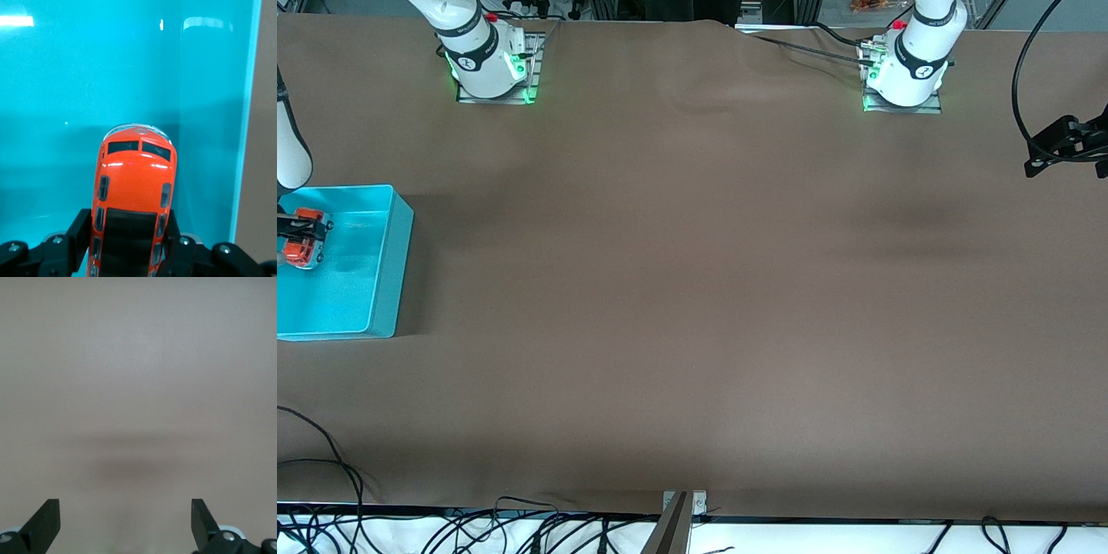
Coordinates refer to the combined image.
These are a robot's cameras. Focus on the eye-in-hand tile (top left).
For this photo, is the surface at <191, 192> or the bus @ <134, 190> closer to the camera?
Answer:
It looks like the bus @ <134, 190> is nearer.
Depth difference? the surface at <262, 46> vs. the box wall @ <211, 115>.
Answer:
by 4.8 centimetres
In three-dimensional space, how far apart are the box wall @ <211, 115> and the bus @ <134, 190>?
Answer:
Straight line: 9.0 centimetres.
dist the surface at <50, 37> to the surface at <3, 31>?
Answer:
Roughly 3.8 centimetres.
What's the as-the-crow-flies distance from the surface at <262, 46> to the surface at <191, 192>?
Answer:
roughly 16.1 centimetres
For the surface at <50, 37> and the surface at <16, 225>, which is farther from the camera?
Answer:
It would be the surface at <16, 225>.
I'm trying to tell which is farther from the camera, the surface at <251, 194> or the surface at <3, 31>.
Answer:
The surface at <251, 194>, by depth.
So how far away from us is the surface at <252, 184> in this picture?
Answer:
Somewhere near 26.1 centimetres.
